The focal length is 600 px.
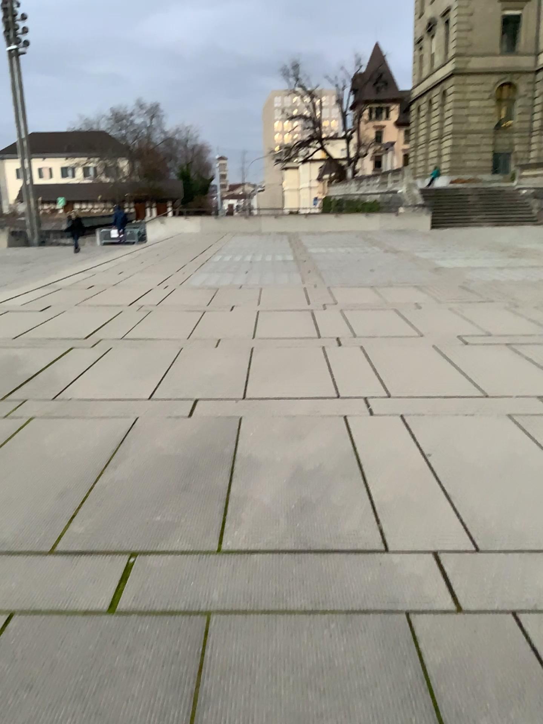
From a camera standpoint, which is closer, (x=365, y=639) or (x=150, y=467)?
(x=365, y=639)

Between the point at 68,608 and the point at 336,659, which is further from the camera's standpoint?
the point at 68,608

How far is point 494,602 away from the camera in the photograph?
2.30 meters

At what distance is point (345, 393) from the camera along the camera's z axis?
4.77m

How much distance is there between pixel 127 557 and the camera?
2.62m

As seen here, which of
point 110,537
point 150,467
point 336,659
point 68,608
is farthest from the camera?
point 150,467

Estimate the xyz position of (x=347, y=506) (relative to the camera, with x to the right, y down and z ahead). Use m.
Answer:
(0.39, 0.77, 3.03)

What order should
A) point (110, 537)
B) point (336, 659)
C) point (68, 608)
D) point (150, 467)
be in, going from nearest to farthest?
point (336, 659) < point (68, 608) < point (110, 537) < point (150, 467)

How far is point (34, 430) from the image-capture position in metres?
4.04

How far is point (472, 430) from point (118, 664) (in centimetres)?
279

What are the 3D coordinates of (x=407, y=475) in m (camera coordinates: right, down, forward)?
(0.77, 0.68, 3.36)

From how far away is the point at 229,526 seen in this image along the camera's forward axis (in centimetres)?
287

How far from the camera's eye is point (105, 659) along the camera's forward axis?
6.65ft

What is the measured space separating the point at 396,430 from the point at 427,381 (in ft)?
3.48

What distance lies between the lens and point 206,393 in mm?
4750

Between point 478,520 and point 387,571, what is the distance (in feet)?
2.11

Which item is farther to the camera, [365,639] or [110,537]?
[110,537]

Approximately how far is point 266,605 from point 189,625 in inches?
11.8

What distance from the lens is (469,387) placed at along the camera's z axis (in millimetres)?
4801

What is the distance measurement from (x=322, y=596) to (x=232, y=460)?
4.39 feet

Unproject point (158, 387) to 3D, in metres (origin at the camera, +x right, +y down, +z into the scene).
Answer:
(-0.91, 0.27, 4.87)

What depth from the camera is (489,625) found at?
2.18 meters

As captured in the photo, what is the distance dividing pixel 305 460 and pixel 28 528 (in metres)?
1.55
